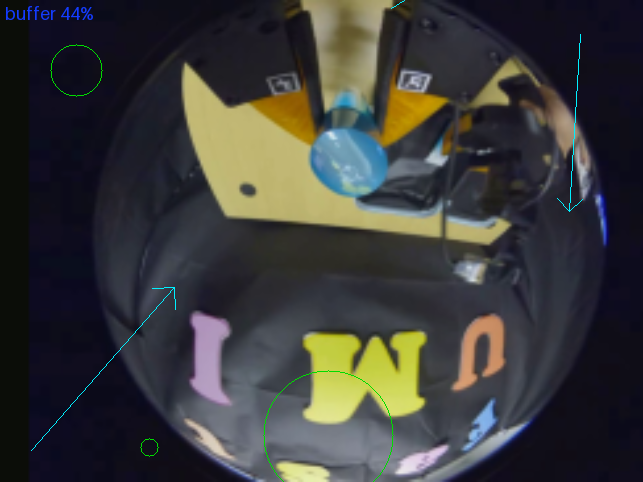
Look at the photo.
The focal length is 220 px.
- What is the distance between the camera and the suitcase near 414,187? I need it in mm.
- 498 mm.
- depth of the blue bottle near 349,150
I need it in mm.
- 79 mm.
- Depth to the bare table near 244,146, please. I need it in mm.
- 449 mm.
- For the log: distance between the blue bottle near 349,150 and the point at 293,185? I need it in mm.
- 511 mm.
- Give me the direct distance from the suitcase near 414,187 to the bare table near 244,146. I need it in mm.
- 434 mm.
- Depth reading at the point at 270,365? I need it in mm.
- 529 mm.
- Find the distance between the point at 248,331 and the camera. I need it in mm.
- 575 mm.
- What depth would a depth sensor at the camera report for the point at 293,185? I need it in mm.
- 566 mm.
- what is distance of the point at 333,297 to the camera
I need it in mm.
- 649 mm.
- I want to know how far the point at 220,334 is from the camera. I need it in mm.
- 559 mm.
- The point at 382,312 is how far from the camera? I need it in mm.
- 627 mm.
